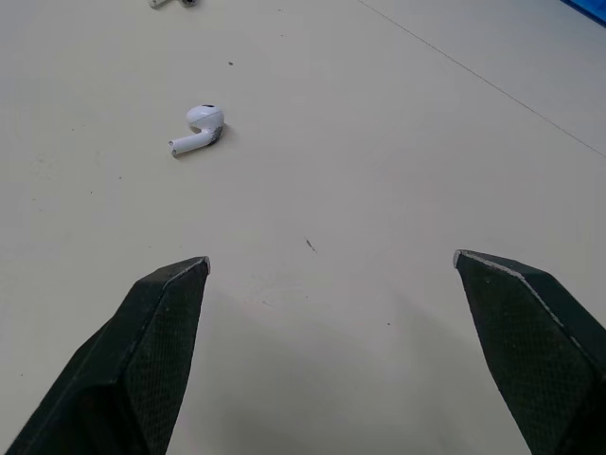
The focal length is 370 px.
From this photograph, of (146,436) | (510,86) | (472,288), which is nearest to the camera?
(146,436)

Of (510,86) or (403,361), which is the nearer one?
(403,361)

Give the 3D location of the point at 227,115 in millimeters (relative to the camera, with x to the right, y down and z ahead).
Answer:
(-37, -55, 180)

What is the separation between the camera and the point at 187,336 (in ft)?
0.275

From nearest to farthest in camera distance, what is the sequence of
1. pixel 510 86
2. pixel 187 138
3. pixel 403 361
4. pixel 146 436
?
pixel 146 436 → pixel 403 361 → pixel 187 138 → pixel 510 86

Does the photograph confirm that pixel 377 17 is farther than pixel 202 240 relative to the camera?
Yes

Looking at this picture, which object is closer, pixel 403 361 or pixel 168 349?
pixel 168 349

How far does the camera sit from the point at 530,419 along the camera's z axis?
0.069 m

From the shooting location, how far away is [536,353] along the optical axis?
0.223 feet

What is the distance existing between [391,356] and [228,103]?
138 millimetres

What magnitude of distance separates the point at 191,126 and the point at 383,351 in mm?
128

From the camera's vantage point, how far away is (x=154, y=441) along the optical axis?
65 mm

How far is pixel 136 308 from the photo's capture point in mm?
68

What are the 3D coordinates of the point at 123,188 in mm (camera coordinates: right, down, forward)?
(-74, -17, 151)

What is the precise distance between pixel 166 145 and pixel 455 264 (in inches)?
5.08

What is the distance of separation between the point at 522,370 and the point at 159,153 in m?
0.152

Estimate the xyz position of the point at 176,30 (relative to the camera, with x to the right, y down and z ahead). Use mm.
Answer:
(-72, -111, 206)

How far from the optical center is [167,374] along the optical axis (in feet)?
0.233

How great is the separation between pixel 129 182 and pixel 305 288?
0.278 ft

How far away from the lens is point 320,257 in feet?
0.497

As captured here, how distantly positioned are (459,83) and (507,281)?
195mm

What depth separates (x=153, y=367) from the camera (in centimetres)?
6.5

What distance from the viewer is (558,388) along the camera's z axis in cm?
6.3
